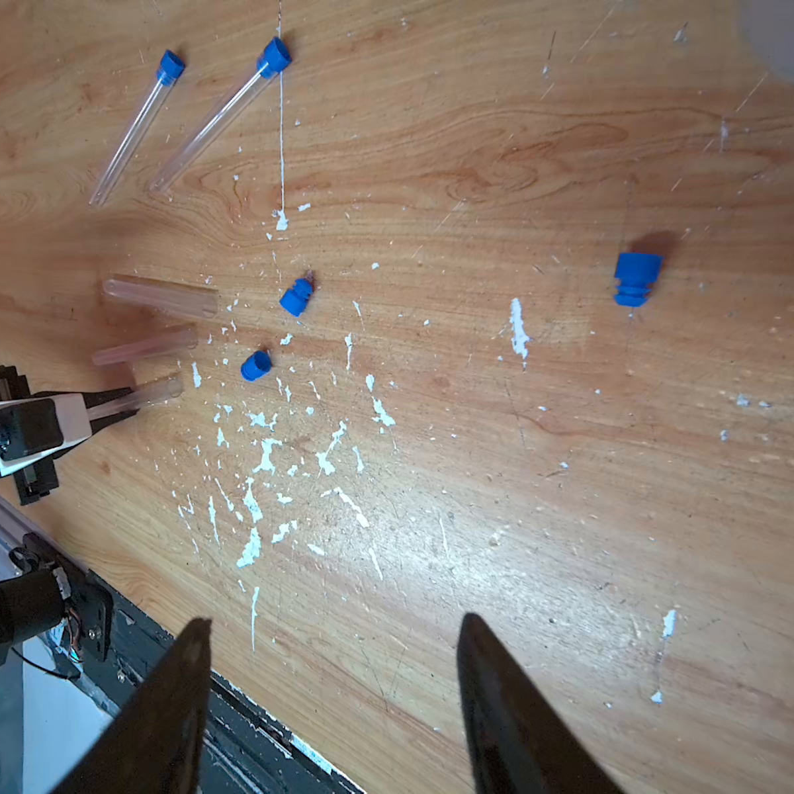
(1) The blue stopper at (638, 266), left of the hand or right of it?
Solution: Right.
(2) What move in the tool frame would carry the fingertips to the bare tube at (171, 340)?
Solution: Left: 14.4 centimeters / down: 4.8 centimeters / forward: 29.3 centimeters.
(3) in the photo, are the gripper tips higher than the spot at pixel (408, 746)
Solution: Yes.
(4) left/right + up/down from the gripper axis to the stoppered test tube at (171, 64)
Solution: Left: 13.4 centimeters / up: 14.4 centimeters.
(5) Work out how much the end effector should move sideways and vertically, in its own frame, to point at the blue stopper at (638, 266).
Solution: Right: 12.6 centimeters / up: 4.7 centimeters.
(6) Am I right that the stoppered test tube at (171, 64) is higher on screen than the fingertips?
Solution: Yes.
